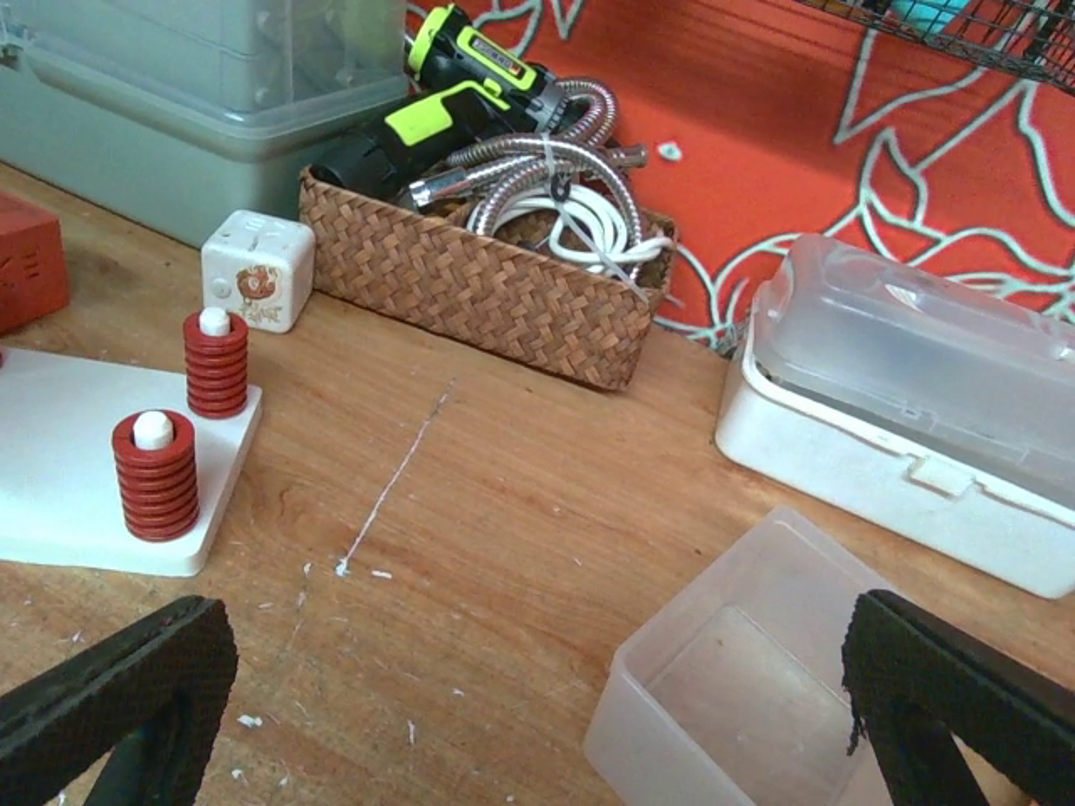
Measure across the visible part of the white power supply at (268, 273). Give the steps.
Physical span: about 6.9 cm
Endpoints: (201, 258), (311, 283)
Span in the image = sqrt((311 - 201)^2 + (283 - 258)^2) = 113 px
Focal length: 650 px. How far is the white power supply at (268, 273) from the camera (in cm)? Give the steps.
Depth = focal length * physical span / span in the image = 650 * 6.9 / 113 = 39.7 cm
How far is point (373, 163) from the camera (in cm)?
44.0
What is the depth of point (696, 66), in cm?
51.3
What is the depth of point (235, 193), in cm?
43.4
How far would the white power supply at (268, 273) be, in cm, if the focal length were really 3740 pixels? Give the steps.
Depth = focal length * physical span / span in the image = 3740 * 6.9 / 113 = 228.4 cm
